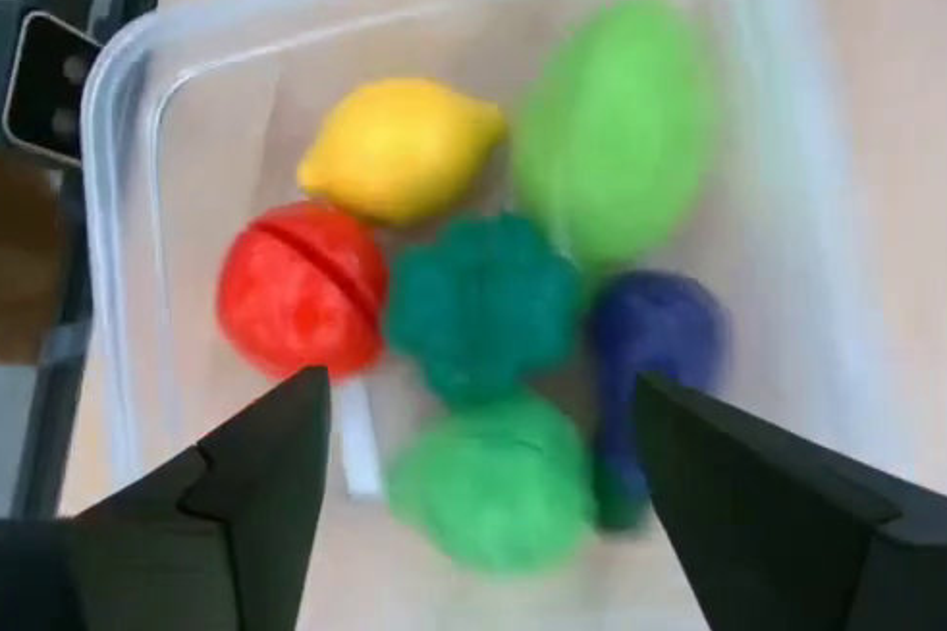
Please work out how wide the dark green ribbed toy pepper seen at (483, 303) is. Give it in m. Answer: 0.044 metres
What is the depth value of the dark green ribbed toy pepper seen at (483, 303) in m? Answer: 0.147 metres
